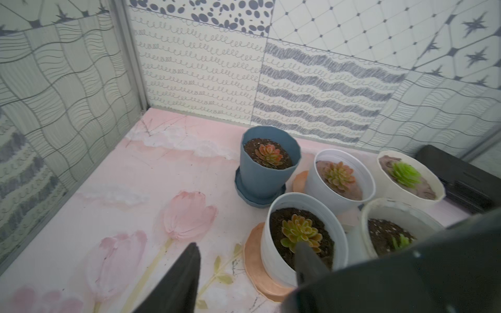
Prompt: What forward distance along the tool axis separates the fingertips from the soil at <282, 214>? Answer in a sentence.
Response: The axial distance from the jaws to the soil at <282, 214> is 0.175 meters.

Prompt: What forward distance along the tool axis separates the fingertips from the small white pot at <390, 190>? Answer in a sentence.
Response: The axial distance from the jaws to the small white pot at <390, 190> is 0.241 meters.

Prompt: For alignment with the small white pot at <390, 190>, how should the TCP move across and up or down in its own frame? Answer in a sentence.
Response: In the gripper's own frame, pointing the fingers straight at the small white pot at <390, 190> calls for a shift of 0.310 meters right and 0.152 meters down.

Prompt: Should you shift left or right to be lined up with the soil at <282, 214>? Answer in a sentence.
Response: To reach the soil at <282, 214>, the hand has to go right.

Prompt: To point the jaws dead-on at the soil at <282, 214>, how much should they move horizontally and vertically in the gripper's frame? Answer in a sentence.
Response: To center the soil at <282, 214> on the tool axis, the gripper moves 0.064 meters right and 0.150 meters down.

